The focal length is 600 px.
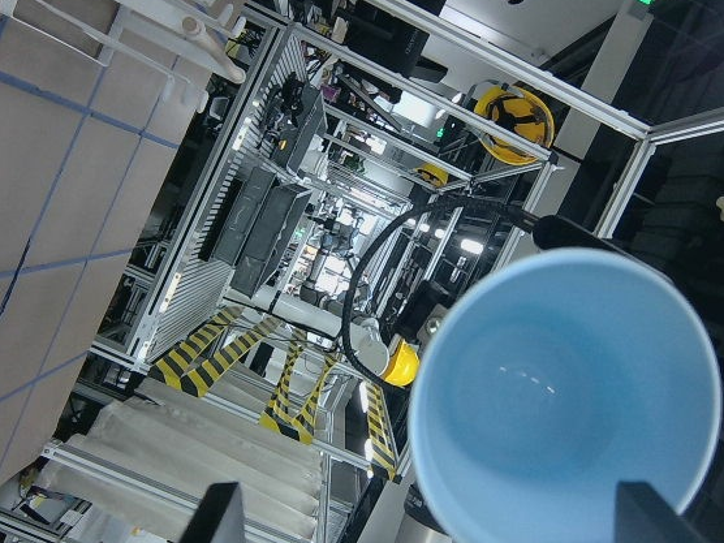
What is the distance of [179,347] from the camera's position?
7.349 feet

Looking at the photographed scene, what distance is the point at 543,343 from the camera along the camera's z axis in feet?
0.695

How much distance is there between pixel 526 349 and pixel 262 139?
2.027 m

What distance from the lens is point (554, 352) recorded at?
21.2 cm

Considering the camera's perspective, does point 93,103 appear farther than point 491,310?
Yes

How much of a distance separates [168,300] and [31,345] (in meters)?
0.905

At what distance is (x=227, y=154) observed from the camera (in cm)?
183.3

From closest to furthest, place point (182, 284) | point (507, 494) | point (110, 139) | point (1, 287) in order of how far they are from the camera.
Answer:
point (507, 494)
point (1, 287)
point (110, 139)
point (182, 284)

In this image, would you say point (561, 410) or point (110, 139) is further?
point (110, 139)

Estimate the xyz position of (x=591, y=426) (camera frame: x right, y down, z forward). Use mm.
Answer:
(78, 53, 202)

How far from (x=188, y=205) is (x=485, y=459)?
175.0 cm

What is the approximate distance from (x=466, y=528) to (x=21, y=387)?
1.065 meters

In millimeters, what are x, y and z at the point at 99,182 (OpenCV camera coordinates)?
(-418, -141, 975)

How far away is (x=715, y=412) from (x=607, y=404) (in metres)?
0.035

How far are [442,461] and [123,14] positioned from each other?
777mm

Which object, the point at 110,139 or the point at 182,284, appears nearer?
the point at 110,139

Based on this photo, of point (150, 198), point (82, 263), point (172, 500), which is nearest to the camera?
point (82, 263)

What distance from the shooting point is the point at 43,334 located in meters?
1.032

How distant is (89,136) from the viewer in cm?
86.6

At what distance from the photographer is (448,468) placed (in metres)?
0.196

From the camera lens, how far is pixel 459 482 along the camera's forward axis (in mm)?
194

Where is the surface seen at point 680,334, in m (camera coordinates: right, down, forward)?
(0.095, 0.019, 0.178)

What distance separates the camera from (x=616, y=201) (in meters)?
1.309
